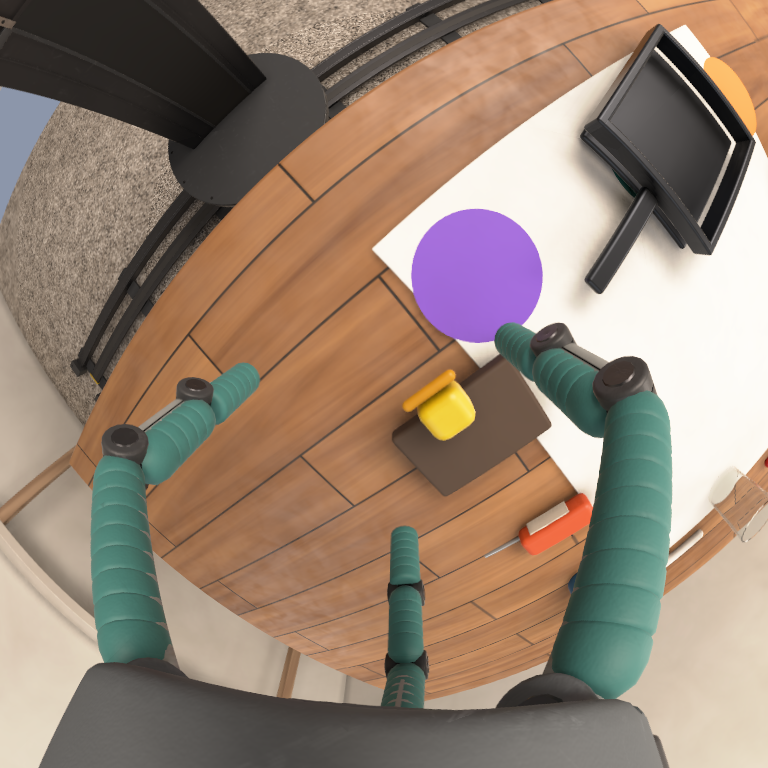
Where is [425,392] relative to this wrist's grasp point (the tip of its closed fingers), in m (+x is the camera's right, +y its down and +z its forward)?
(0.026, -0.016, 0.055)

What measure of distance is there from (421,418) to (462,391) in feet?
0.11

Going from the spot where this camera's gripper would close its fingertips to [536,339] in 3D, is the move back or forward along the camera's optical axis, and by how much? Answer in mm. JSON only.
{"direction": "back", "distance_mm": 57}

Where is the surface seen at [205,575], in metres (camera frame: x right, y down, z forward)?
(-0.269, 0.288, 0.418)

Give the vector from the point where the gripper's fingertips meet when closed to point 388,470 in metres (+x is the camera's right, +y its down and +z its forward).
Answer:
(0.004, 0.063, 0.164)

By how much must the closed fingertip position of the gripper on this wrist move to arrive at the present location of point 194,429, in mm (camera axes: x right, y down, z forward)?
(-63, -6, -64)

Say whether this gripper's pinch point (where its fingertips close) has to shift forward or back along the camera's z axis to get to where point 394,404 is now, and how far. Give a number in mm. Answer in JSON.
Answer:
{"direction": "forward", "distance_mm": 138}

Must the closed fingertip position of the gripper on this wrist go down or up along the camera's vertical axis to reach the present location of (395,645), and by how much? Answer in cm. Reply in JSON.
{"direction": "down", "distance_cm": 9.0}

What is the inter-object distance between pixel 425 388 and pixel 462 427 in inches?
1.43

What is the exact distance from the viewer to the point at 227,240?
0.843ft

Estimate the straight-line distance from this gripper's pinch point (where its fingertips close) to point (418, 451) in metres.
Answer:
0.13

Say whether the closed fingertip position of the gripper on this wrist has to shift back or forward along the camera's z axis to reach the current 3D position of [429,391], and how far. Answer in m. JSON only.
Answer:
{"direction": "forward", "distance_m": 0.055}

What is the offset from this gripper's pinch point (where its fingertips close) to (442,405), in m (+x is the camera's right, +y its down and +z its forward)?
(0.037, -0.008, 0.053)

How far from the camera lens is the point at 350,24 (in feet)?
2.22

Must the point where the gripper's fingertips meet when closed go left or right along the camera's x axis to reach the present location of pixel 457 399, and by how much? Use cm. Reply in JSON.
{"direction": "right", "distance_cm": 4.6}

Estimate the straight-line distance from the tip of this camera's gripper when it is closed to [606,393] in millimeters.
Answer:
113

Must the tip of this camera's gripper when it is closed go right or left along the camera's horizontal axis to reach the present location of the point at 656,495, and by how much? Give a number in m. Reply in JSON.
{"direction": "right", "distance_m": 0.045}

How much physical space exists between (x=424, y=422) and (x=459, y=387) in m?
0.03

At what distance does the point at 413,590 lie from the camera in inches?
5.74

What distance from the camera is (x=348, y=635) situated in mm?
453
